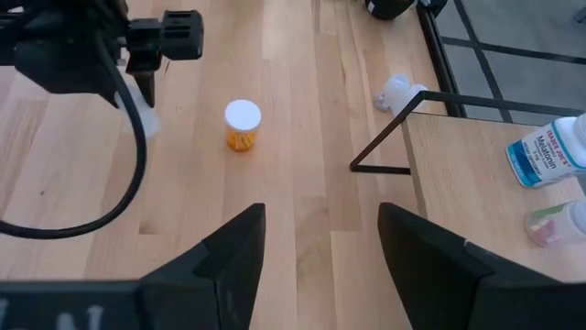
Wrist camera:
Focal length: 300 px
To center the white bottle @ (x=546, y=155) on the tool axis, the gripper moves 23.0 centimetres to the right and 3.5 centimetres down.
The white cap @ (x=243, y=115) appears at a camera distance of 36.7 centimetres.
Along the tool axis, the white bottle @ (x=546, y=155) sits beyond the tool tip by 16.6 centimetres.
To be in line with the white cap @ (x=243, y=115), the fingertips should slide 7.2 centimetres to the left.
